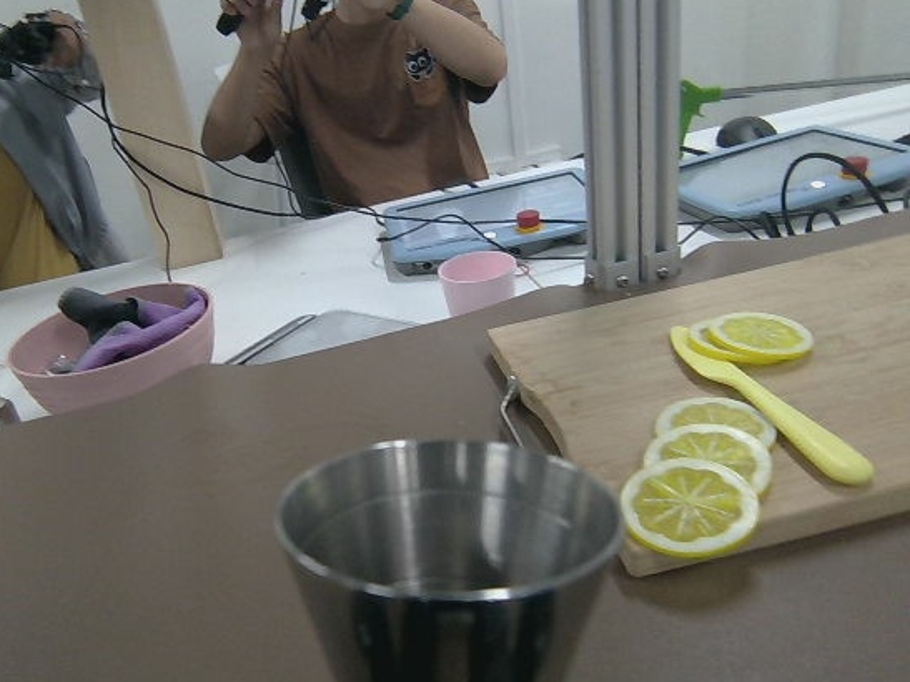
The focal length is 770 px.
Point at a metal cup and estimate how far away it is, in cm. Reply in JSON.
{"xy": [450, 559], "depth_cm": 17.4}
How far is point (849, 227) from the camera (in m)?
0.63
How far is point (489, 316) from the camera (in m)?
0.60
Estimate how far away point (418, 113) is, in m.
1.45
